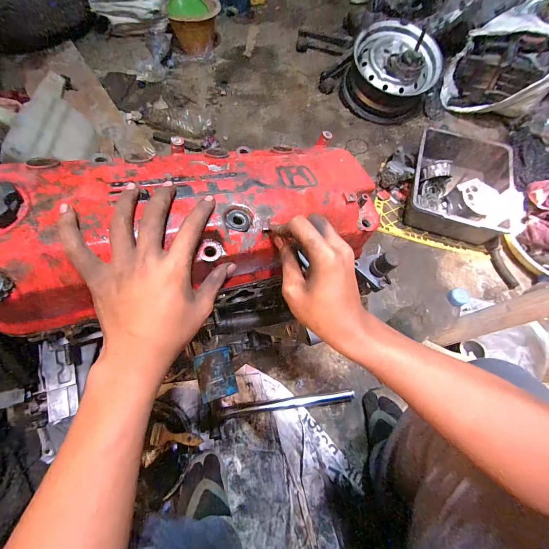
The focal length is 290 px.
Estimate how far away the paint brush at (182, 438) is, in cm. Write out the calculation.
Edge pixels: (150, 433), (202, 441)
Actual size across the line of sight ~ 11.3 cm
Size in pixels = sqrt((202 - 150)**2 + (441 - 433)**2) = 53 px
Depth = focal length * actual size / size in pixels = 290 * 11.3 / 53 = 61.8 cm
